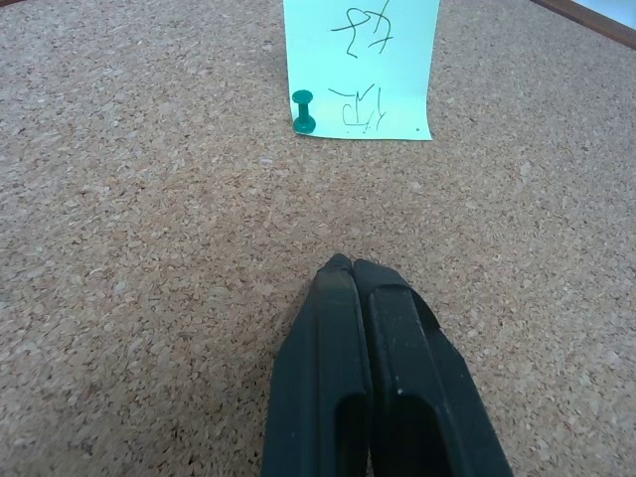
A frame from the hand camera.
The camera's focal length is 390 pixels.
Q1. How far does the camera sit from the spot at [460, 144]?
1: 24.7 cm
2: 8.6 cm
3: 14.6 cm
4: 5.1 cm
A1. 3

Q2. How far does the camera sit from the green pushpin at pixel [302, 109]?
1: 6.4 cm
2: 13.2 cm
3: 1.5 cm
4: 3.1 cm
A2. 2

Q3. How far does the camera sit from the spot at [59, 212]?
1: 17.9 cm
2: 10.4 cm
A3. 2

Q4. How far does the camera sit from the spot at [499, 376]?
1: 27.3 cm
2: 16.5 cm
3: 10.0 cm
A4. 3

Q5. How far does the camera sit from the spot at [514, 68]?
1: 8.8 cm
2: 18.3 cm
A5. 2

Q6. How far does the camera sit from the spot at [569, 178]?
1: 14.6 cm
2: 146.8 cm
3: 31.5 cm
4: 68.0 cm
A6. 1

